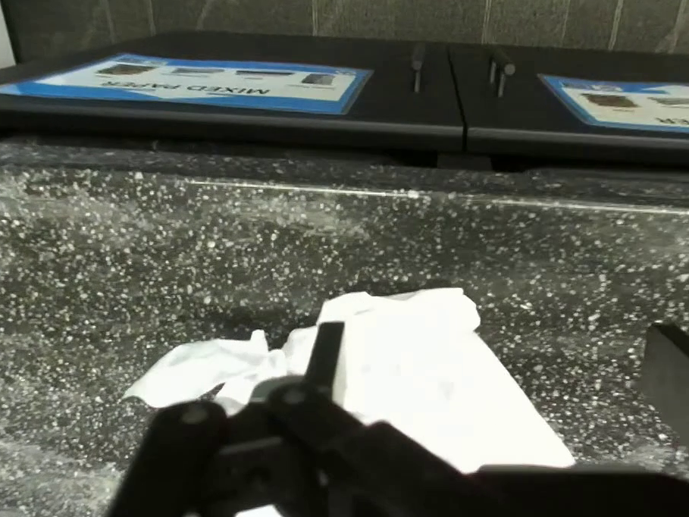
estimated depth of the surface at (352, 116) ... 0.43 meters
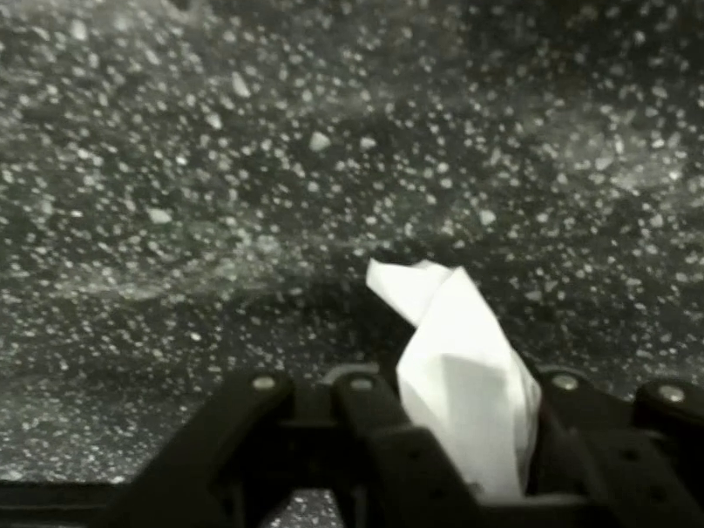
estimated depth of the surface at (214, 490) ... 0.10 meters
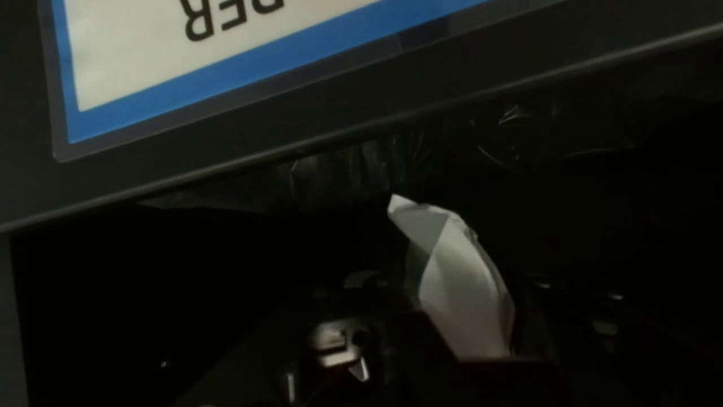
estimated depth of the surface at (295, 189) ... 0.45 meters
